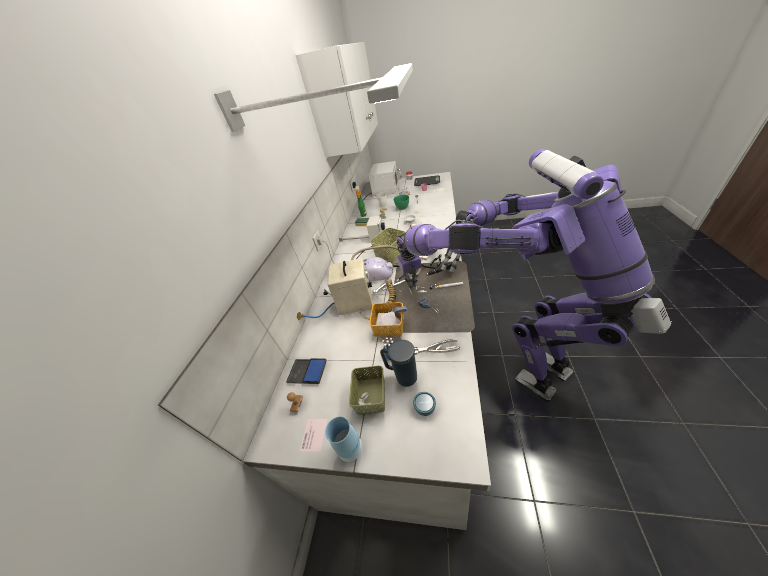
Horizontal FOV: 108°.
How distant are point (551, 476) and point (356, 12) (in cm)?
336.9

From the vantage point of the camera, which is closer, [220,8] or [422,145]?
[220,8]

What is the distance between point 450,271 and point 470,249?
53.8cm

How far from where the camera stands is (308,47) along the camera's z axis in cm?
158.5

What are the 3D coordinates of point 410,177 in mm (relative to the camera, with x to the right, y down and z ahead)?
(239, -995, 2514)

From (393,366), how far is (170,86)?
103.3 cm

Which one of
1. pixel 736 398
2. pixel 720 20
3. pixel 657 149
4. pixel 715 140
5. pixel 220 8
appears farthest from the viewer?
pixel 657 149

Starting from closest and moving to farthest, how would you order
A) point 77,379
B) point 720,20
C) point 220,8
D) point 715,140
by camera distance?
point 77,379, point 220,8, point 720,20, point 715,140

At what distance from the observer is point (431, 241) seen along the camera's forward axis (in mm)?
982

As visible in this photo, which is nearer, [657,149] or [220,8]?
[220,8]

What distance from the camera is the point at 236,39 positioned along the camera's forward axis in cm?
100.5

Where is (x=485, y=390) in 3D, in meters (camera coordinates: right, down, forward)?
(0.634, 0.641, 1.745)

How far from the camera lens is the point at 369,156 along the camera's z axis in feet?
9.50

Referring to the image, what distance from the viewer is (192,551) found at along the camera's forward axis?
2.460ft

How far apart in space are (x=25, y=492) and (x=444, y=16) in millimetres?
3145

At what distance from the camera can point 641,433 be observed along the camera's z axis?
56.65 inches

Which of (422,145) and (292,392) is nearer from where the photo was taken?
(292,392)

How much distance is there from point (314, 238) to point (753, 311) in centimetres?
284.9

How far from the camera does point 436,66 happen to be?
2.36 metres

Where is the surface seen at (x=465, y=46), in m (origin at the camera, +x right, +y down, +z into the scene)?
(0.657, -1.948, 2.253)

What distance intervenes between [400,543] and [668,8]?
3.78m

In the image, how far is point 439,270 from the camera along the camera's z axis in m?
1.41

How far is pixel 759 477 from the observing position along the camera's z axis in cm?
124.2
